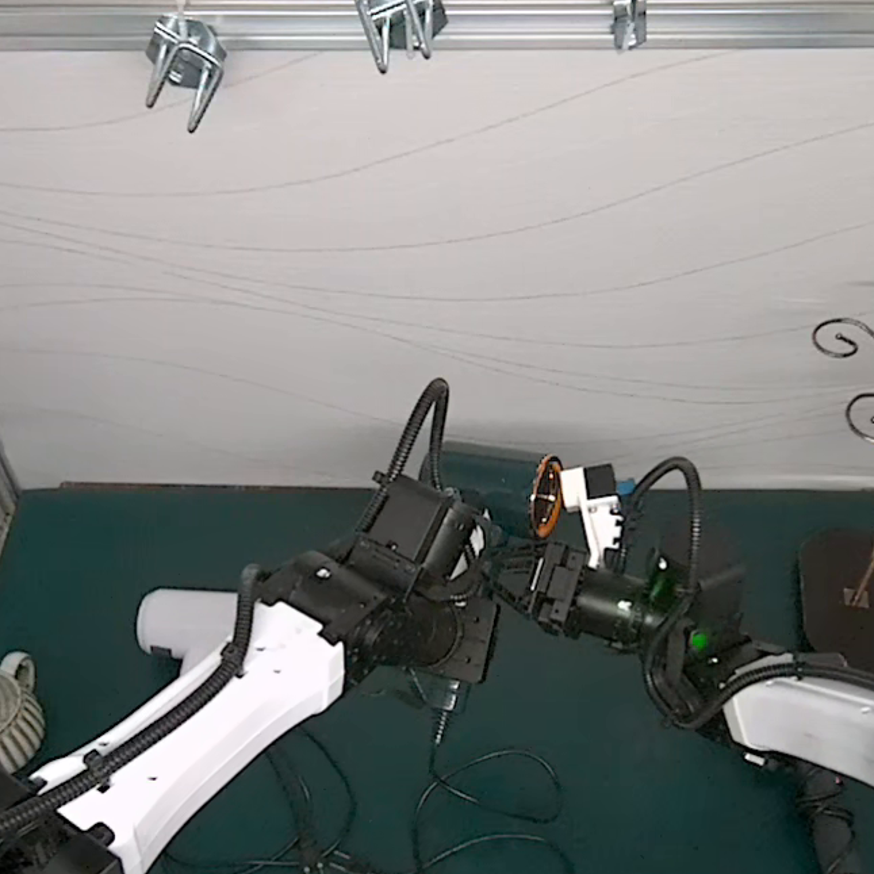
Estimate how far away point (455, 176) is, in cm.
95.2
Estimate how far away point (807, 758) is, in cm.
65.9
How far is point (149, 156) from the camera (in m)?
0.934
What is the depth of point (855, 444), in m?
0.850
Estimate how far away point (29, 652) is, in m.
1.030
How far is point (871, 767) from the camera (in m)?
0.592
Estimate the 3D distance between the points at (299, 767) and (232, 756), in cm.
47.7
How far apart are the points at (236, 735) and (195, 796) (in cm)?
3.7
